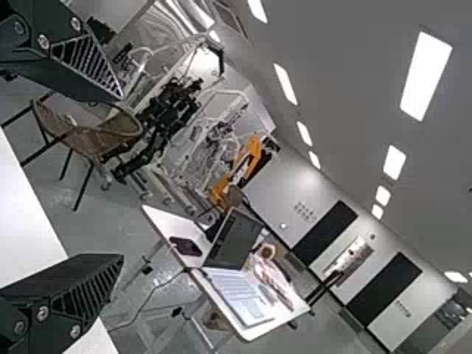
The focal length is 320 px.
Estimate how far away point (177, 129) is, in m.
3.494
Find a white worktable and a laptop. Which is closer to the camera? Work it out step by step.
White worktable: pixel (14, 244), depth ~ 43.6 cm
Laptop: pixel (235, 285), depth ~ 119.5 cm
Depths: 43.6 < 119.5
Closer to the camera: white worktable
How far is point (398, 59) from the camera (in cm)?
298.1
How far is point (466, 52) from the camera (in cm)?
234.8
